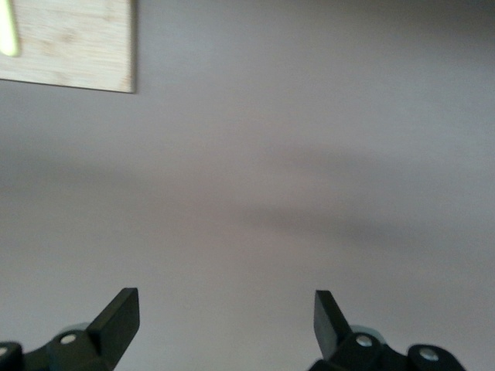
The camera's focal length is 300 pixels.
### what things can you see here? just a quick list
wooden board, yellow-green object, grey surface, two black gripper fingers

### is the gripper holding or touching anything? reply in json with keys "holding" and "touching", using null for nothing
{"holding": null, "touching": null}

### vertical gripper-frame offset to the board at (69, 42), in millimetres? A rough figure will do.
226 mm up

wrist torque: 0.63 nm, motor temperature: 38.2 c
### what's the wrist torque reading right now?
0.63 nm

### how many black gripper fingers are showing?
two

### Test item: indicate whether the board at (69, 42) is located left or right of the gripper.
Left

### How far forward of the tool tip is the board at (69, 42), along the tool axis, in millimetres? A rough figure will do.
268 mm

